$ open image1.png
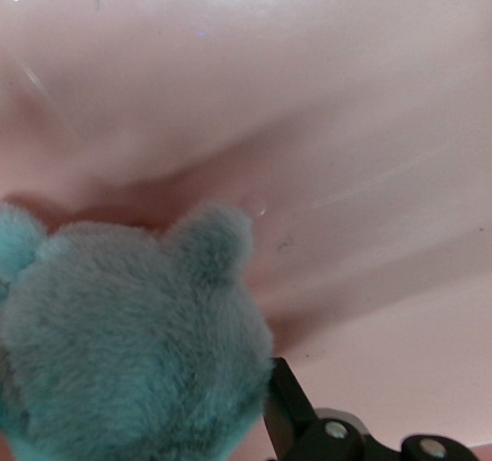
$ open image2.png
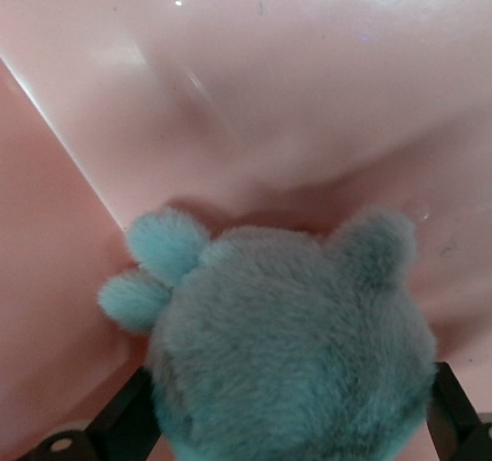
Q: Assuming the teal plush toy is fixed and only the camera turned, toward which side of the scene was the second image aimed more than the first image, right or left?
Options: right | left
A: left
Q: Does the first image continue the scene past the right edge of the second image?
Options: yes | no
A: yes
